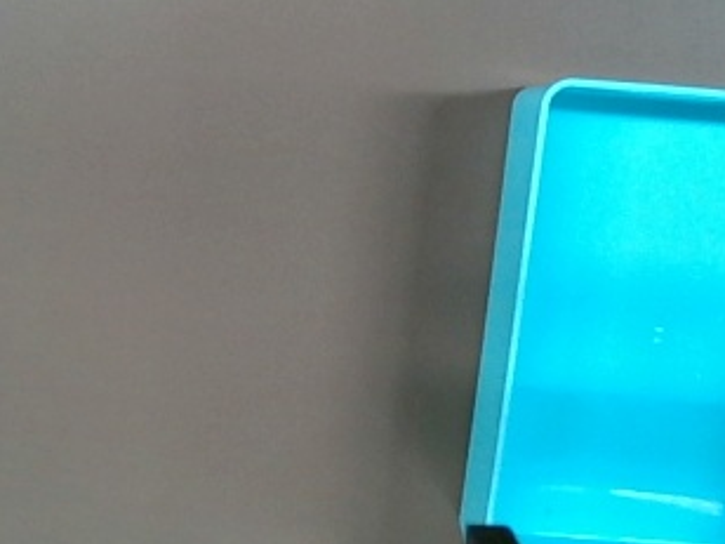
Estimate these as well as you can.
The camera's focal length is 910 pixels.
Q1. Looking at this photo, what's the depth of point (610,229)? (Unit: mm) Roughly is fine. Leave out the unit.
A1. 585

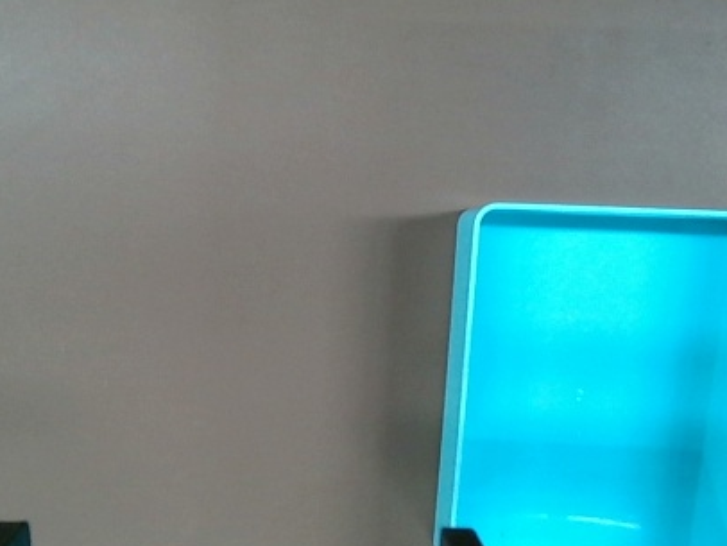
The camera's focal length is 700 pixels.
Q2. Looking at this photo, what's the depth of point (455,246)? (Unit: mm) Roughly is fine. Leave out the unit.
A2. 566

